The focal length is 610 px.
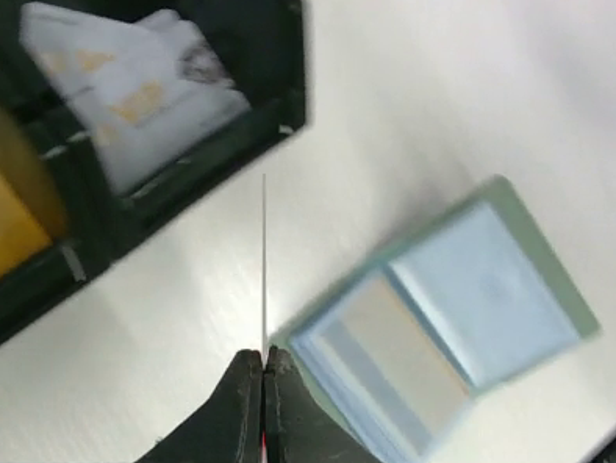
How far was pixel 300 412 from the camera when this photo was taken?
0.329 ft

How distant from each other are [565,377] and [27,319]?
0.318 metres

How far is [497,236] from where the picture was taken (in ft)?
1.029

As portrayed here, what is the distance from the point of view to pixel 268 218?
0.321 meters

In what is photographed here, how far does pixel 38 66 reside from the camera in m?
0.207

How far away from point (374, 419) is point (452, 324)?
6.9cm

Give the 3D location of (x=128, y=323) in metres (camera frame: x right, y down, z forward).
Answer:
(-0.083, 0.042, 0.276)

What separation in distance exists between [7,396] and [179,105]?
157 mm

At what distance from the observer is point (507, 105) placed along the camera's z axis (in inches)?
16.35

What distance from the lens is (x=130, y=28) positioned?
30.0cm

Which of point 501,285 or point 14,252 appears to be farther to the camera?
point 501,285

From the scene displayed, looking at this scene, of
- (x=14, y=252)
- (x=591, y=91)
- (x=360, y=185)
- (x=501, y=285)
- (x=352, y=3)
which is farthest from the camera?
(x=591, y=91)

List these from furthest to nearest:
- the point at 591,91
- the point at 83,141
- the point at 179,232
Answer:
1. the point at 591,91
2. the point at 179,232
3. the point at 83,141

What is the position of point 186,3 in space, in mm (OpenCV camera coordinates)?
(-60, -112, 307)

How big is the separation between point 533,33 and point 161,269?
1.021 feet

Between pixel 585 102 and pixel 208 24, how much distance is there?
0.282 metres

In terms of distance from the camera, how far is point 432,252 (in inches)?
12.78

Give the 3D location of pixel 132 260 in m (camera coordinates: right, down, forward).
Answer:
(-0.083, 0.014, 0.284)

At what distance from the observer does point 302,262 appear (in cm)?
32.4

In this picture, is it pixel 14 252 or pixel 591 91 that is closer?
pixel 14 252

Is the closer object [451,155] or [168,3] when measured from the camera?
[168,3]

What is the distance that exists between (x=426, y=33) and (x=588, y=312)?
194 mm

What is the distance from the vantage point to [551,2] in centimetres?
45.7
